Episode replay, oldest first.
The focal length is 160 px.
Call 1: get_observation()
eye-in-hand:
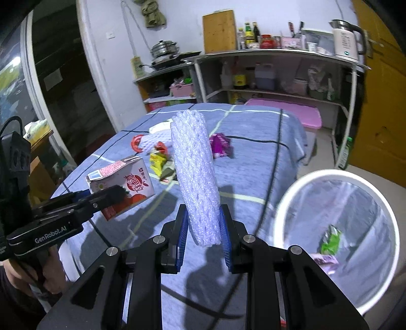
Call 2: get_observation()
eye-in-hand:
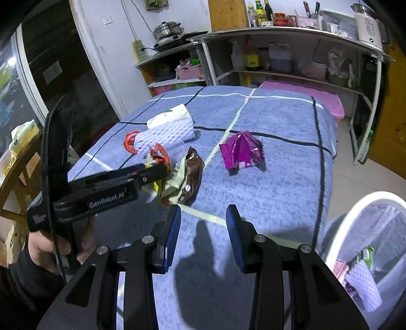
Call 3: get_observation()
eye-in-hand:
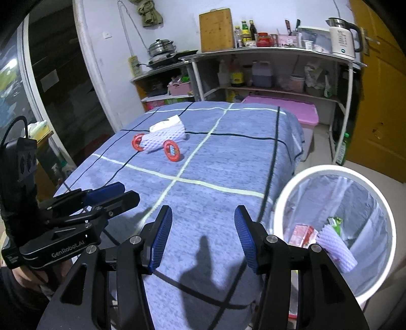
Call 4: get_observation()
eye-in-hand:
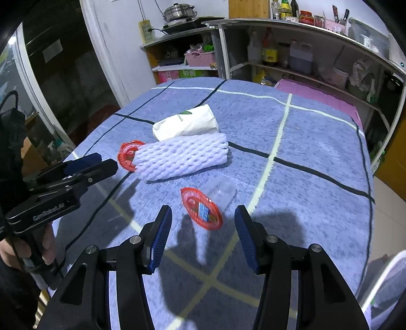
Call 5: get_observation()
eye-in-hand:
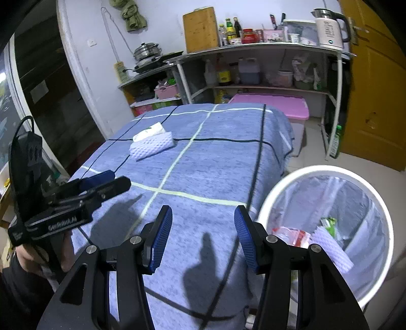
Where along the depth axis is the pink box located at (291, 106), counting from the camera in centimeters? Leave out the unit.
77.3
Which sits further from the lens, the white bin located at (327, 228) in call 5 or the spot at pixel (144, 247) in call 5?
white bin located at (327, 228) in call 5
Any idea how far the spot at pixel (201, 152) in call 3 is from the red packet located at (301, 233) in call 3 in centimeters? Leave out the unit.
26.1
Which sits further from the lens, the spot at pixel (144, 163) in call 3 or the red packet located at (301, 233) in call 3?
spot at pixel (144, 163) in call 3
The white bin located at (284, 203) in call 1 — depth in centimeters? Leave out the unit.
18.9
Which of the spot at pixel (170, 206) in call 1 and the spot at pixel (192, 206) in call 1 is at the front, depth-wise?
spot at pixel (192, 206) in call 1
